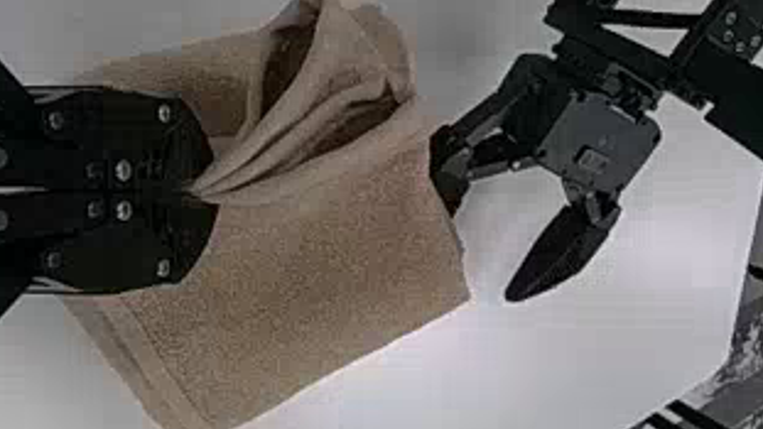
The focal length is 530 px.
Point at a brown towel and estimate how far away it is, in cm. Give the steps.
Pixel: (195, 349)
Edge pixels: (189, 48), (312, 381)
Span in the image = sqrt((312 - 189)**2 + (381 - 48)**2) = 355 px
Real span ~ 18.6 cm
Distance = focal length * real span / span in the image = 530 * 18.6 / 355 = 27.8 cm
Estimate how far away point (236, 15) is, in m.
0.27
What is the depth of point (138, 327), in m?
0.24
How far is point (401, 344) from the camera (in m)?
0.39
